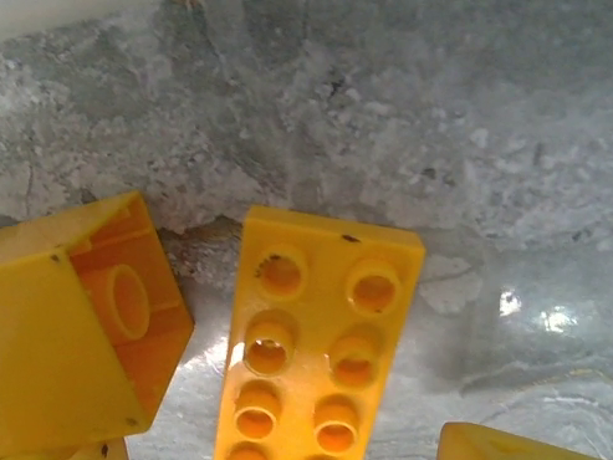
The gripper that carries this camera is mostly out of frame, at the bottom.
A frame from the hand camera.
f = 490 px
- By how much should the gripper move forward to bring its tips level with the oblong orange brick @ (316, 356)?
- 0.7 centimeters
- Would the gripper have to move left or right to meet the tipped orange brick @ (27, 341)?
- Left
